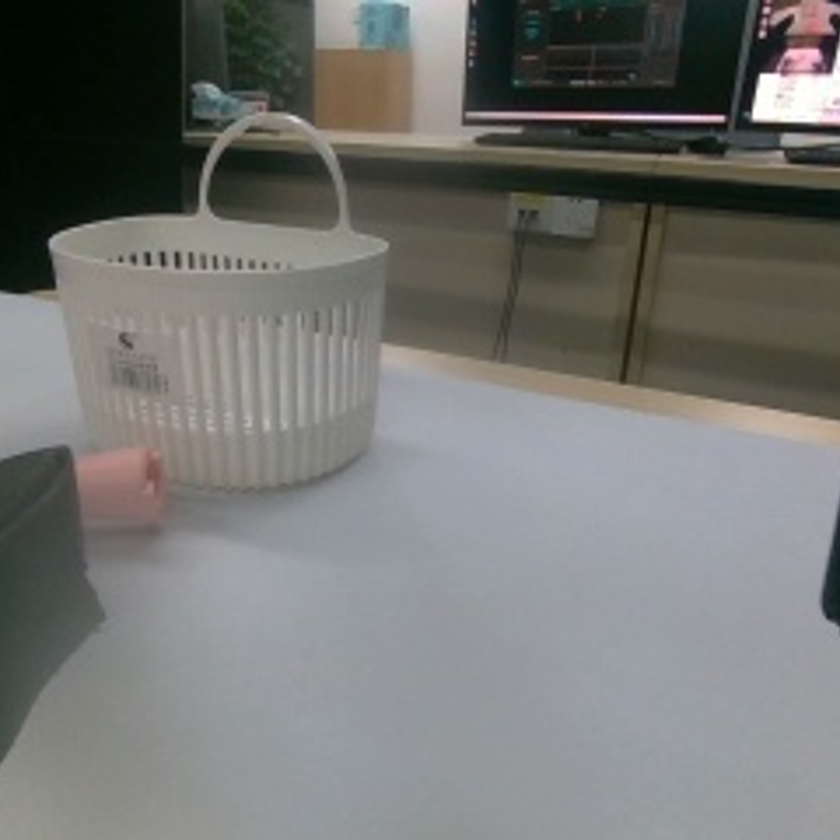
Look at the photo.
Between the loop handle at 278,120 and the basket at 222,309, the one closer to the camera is the basket.
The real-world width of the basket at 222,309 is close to 14.0 centimetres.
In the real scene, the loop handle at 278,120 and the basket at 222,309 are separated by 12.8 centimetres, point to point.
